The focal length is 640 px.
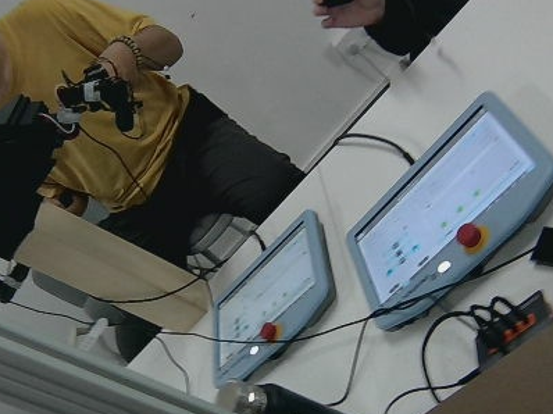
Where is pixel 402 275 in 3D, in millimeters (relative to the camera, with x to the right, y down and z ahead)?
(167, 92, 854)

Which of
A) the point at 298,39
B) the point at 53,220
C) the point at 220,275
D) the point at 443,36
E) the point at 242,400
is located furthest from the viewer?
the point at 298,39

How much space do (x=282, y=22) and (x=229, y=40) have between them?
19.9 centimetres

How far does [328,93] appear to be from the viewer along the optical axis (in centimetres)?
250.7

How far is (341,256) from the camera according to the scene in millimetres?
1039

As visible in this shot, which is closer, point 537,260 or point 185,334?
point 537,260

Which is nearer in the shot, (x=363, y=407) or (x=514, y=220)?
(x=514, y=220)

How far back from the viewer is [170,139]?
157.2cm

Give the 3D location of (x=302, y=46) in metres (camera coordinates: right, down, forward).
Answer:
(0.093, -0.586, 2.392)

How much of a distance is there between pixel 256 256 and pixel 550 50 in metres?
0.624

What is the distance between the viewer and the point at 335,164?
1.194 meters

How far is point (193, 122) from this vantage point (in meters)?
1.584

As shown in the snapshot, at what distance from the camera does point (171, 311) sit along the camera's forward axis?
4.305ft

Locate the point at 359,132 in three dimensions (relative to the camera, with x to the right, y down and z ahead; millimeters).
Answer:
(148, -133, 1168)

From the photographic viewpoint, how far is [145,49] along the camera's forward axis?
1.455 m

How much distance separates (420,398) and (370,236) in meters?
0.268

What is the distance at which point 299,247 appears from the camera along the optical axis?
1100mm

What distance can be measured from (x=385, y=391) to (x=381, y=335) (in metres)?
0.083

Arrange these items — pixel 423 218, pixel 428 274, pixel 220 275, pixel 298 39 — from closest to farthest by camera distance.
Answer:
1. pixel 428 274
2. pixel 423 218
3. pixel 220 275
4. pixel 298 39

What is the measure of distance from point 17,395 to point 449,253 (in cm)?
52.5

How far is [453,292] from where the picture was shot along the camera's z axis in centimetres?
79.4

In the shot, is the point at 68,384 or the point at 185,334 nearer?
the point at 68,384

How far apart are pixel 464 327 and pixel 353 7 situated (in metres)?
0.641
